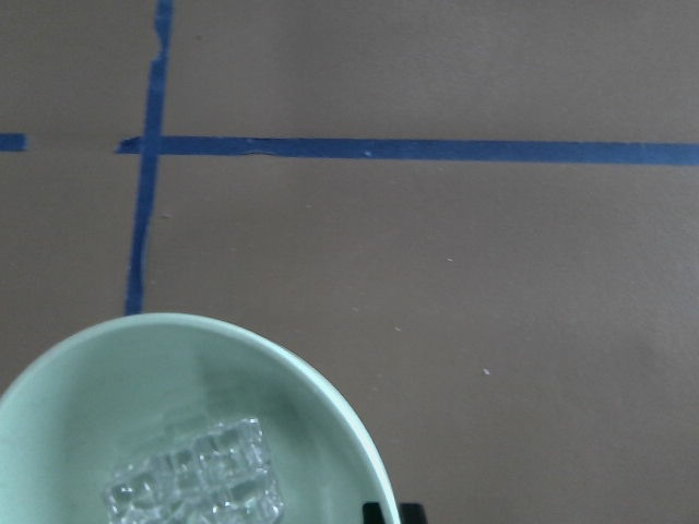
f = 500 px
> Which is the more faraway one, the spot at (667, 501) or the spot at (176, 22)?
The spot at (176, 22).
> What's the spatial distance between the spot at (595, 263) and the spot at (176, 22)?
24.3 cm.
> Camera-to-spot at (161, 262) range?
25.8 cm.
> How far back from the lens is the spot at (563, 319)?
23.3 cm.
